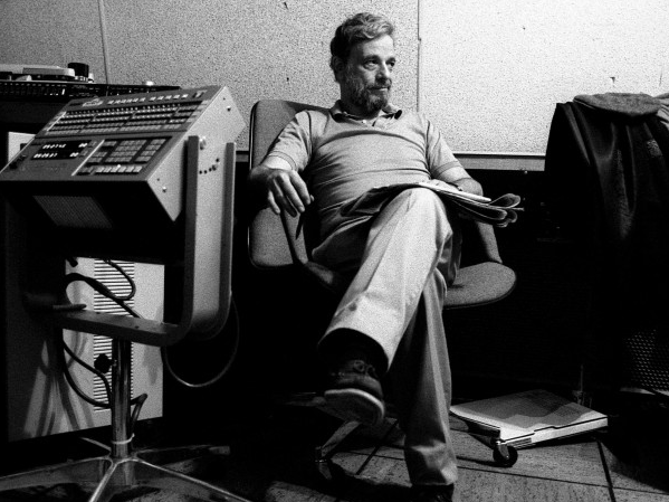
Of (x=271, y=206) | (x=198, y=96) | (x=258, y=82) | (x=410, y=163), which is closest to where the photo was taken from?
(x=198, y=96)

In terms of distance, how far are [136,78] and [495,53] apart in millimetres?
1209

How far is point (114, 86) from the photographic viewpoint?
5.05ft

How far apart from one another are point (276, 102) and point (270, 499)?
1028 millimetres

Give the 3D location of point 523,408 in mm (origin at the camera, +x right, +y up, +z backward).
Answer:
(524, -437, -1732)

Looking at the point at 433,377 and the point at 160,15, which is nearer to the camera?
the point at 433,377

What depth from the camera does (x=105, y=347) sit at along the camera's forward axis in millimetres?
1530

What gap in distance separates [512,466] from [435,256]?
0.59m

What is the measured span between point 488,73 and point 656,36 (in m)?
0.48

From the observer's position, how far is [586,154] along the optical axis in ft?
4.95

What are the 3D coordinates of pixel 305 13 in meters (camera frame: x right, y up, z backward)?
(-0.09, 0.77, -2.02)

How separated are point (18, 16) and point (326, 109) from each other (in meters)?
1.26

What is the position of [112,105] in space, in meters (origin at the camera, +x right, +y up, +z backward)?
(-0.43, 0.28, -1.22)

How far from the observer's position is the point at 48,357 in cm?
142

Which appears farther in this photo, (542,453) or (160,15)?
(160,15)

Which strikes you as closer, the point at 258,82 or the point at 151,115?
the point at 151,115

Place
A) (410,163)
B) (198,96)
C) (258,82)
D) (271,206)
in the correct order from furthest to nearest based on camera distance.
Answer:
1. (258,82)
2. (410,163)
3. (271,206)
4. (198,96)

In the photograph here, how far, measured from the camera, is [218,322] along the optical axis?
1158 millimetres

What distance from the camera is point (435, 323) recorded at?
48.4 inches

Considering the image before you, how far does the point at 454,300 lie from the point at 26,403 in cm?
97

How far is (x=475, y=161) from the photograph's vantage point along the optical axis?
1.82 meters

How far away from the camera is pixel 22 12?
2254mm

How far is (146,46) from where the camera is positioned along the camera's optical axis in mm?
2159
